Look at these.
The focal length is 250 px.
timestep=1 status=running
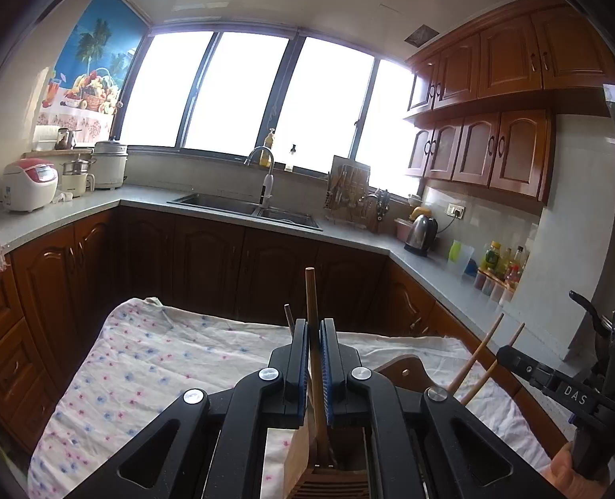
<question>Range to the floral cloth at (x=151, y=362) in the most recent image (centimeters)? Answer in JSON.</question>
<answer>{"estimate_cm": 27.0}</answer>
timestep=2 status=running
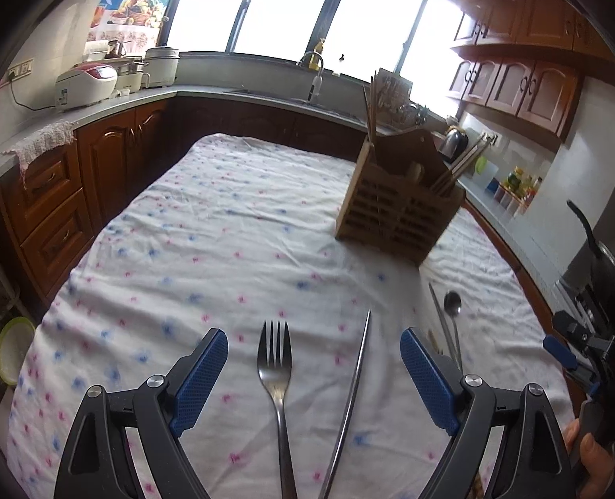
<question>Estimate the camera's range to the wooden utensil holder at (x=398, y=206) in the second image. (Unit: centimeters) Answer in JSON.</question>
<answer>{"estimate_cm": 30.2}</answer>
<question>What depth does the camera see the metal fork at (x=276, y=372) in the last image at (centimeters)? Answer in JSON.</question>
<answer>{"estimate_cm": 17.4}</answer>
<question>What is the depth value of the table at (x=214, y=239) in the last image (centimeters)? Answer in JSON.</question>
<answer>{"estimate_cm": 27.4}</answer>
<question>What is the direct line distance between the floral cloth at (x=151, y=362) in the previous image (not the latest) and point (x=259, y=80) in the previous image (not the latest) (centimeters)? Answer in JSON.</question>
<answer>{"estimate_cm": 191.1}</answer>
